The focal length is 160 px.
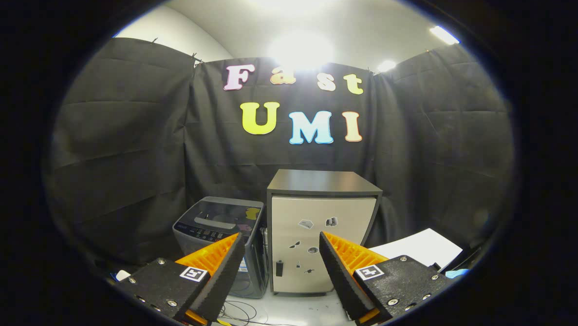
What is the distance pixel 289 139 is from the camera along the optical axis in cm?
129.7

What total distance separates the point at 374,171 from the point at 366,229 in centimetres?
90.2

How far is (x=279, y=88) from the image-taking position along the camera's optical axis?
1.253 meters

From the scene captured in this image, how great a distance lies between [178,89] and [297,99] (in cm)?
104.7

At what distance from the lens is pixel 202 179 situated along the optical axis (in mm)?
1145

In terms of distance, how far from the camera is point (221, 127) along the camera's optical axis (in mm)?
1189

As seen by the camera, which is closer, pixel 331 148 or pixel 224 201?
pixel 224 201

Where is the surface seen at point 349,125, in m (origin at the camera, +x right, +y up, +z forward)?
(0.523, 0.373, 1.282)

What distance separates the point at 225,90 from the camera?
1163mm

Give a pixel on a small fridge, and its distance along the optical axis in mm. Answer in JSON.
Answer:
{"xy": [300, 235], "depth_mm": 562}

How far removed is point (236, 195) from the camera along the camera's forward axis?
124.6 centimetres

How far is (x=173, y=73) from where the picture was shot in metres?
0.852

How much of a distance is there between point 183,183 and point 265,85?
45.46 inches

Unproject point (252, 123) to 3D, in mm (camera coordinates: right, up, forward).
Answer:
(-295, 379, 1261)

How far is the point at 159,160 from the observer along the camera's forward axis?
866 mm

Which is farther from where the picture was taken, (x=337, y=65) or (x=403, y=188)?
(x=337, y=65)

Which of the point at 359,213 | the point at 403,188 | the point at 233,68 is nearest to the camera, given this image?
the point at 359,213

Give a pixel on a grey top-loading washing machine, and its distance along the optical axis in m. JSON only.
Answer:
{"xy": [219, 231], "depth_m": 0.570}

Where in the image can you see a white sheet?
(419, 248)

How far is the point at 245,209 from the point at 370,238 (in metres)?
1.128
